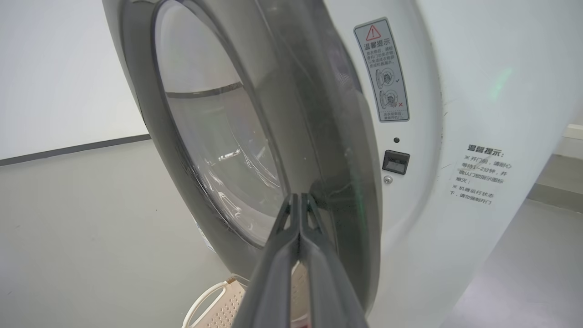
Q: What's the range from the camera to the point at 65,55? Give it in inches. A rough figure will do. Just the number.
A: 47
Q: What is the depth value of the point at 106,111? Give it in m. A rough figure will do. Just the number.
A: 1.39
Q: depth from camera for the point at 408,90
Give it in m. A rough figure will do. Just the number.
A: 0.18
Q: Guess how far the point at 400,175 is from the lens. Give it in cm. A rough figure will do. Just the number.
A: 22
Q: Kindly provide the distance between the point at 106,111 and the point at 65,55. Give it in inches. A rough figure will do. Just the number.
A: 14
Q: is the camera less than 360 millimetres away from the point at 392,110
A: yes
